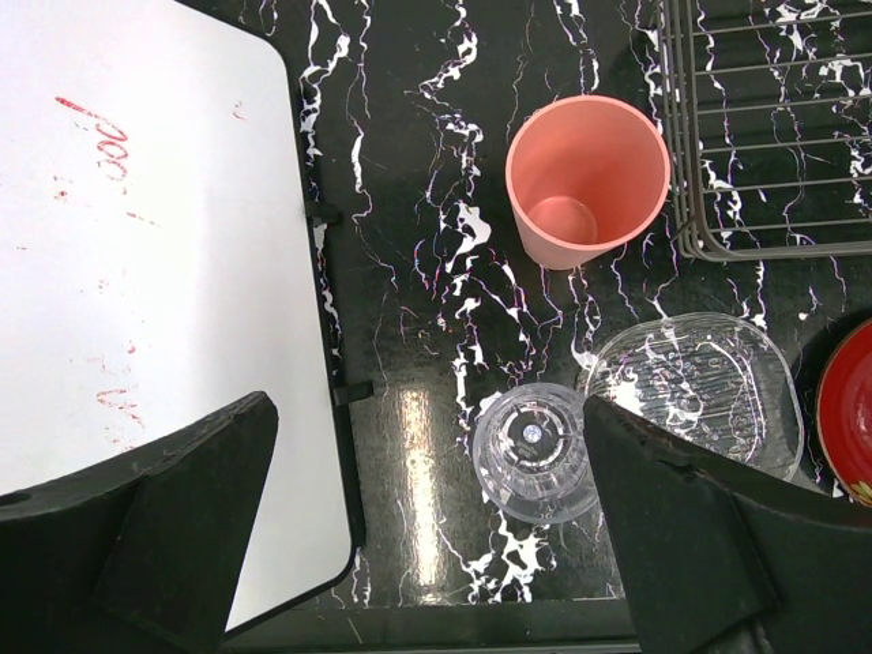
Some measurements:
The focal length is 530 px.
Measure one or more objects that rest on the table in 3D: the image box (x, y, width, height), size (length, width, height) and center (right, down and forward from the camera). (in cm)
1. pink cup: [505, 95, 165, 175]; [8.7, 8.6, 12.7]; [8.9, -7.9, 35.1] cm

